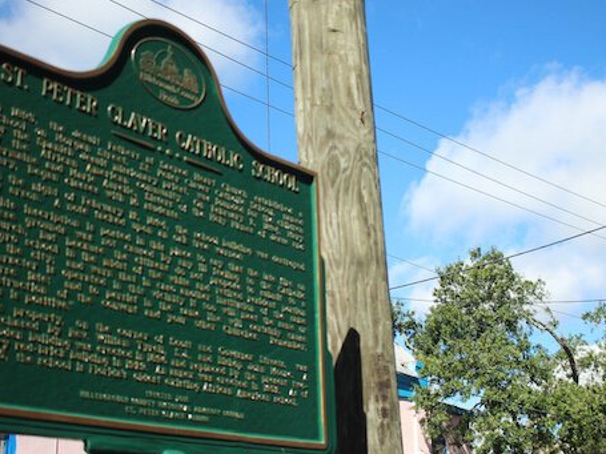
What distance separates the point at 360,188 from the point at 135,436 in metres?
2.45

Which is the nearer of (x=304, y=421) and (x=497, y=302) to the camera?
(x=304, y=421)

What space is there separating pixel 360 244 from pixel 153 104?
5.60 ft

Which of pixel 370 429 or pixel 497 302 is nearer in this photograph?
pixel 370 429

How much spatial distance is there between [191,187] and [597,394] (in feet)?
65.2

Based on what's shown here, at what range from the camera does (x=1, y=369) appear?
14.4 feet

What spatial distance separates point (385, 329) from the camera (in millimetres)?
6257

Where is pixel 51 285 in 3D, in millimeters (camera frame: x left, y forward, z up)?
(1230, 4683, -287)

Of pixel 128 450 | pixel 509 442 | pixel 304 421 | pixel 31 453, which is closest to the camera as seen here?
pixel 128 450

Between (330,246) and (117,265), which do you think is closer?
(117,265)

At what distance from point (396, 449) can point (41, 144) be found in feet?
9.44

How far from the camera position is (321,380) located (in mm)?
5901

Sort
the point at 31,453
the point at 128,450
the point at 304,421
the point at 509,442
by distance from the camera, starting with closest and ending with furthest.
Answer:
the point at 128,450
the point at 304,421
the point at 31,453
the point at 509,442

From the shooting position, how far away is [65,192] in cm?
489

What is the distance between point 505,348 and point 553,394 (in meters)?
1.62

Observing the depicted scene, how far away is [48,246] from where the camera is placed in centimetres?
471

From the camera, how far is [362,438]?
5.97 m

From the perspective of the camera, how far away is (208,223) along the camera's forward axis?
5.62 meters

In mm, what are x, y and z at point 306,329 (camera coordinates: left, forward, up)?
(-26, 5994, -650)

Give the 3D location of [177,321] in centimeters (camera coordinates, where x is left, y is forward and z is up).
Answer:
(68, 519, -52)

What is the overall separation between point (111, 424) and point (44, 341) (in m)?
0.53

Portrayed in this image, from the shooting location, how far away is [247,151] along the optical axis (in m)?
6.03

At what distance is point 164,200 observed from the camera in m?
5.35
